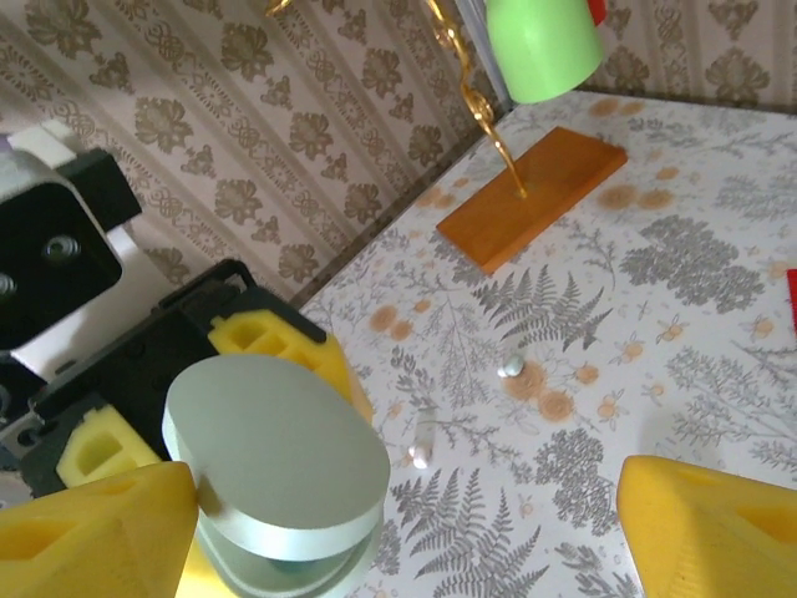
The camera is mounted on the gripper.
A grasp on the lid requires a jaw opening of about 3.9 centimetres.
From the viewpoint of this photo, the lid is 10.0 centimetres away.
